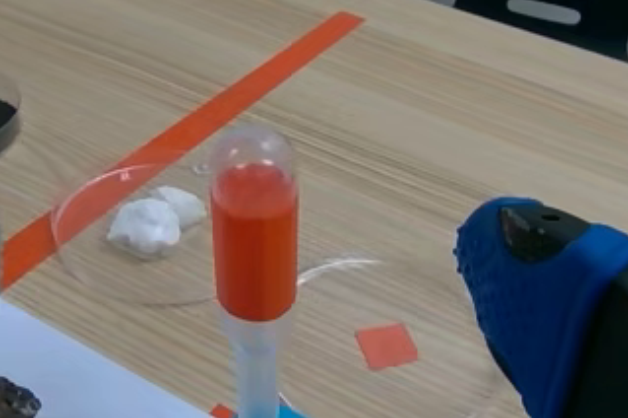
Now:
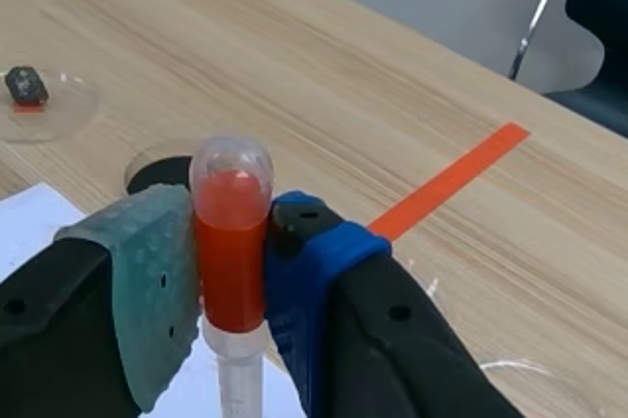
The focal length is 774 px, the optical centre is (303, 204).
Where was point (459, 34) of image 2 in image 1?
out of view
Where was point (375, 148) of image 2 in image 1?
[174, 51]
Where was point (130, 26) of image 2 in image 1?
out of view
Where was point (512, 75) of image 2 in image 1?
hidden
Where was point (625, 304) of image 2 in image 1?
[492, 180]
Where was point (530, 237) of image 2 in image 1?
[371, 123]
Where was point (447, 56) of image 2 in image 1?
out of view
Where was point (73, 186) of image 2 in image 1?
out of view
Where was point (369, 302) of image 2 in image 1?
on the gripper
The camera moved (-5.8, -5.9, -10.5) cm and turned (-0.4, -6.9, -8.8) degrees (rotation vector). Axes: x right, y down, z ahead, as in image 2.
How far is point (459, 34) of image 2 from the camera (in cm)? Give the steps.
Same point in image 1: out of view, so can't triangulate
Depth by eye ≈ 133.8 cm
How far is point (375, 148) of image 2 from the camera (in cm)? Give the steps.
Same point in image 1: (174, 51)
Lens distortion: small
Corrected for the turn = (174, 51) rotated by (0.4, 6.9, 8.8) degrees = (293, 36)
Disparity in y = 36 - 148 = -112 px
Pixels from centre = 36 - 204 = -168 px
Depth = (focal length × move down - pixels from centre × move ahead) / disparity = (774 × (-5.9) - (-168) × (-10.5)) / (-112) = (-4566.6 - 1764) / (-112) = -6330.6 / (-112) = 56.5 cm
